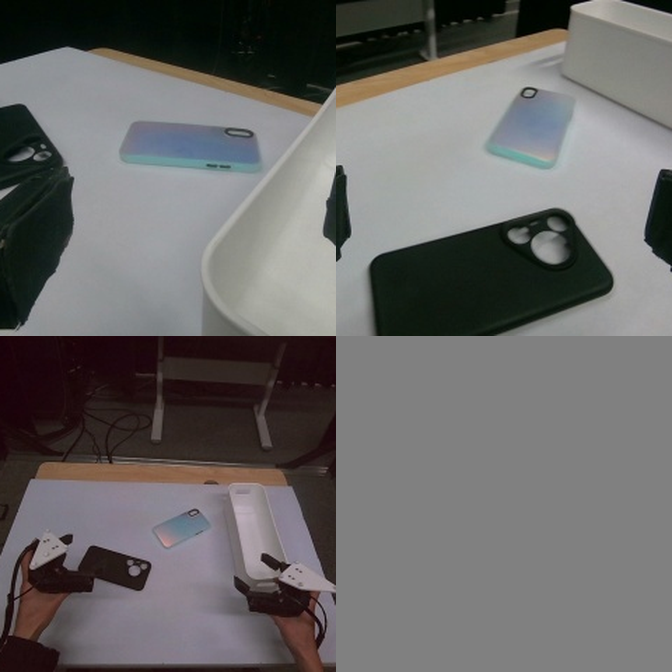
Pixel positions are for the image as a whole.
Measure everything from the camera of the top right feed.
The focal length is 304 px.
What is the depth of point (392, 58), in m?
1.970
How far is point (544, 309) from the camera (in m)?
0.193
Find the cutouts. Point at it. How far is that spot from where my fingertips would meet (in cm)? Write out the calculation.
Where the fingertips would meet: pixel (496, 185), depth ≈ 11.2 cm
Cutouts: pixel (540, 237), depth ≈ 23.5 cm
Ahead = object depth - fingertip depth = 23.5 - 11.2 = 12.3 cm
Right of the fingertips ≈ 4.6 cm
Down from the fingertips ≈ 4.7 cm
Total distance = √(ahead² + right² + down²) = √(12.3² + 4.6² + 4.7²) = 13.9 cm
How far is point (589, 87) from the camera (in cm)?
42.4
